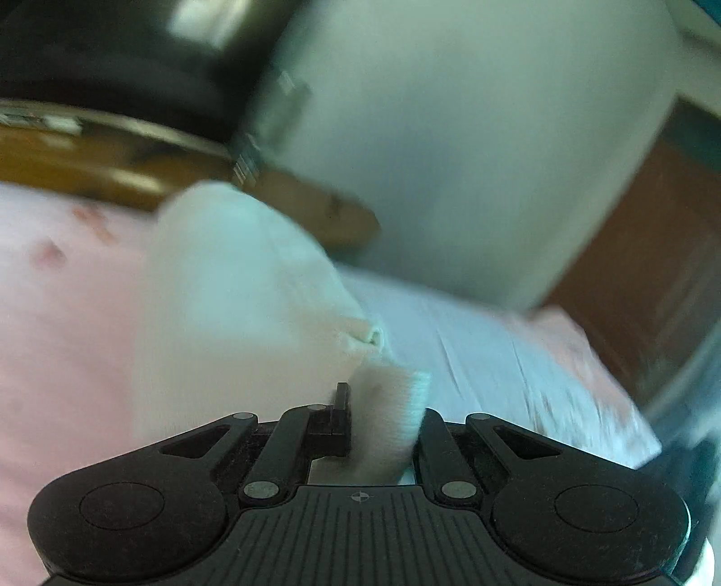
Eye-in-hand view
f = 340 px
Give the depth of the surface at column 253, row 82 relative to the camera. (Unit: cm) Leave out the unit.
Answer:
55.7
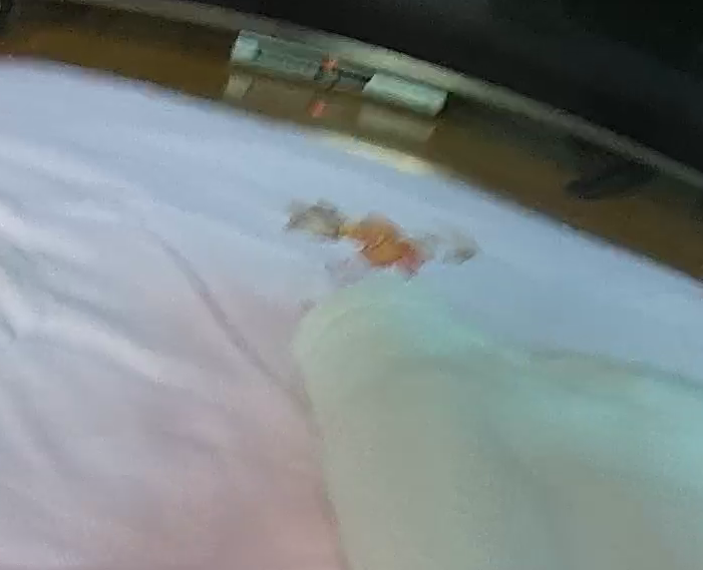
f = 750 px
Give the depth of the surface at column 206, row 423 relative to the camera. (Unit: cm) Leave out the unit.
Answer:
22.8
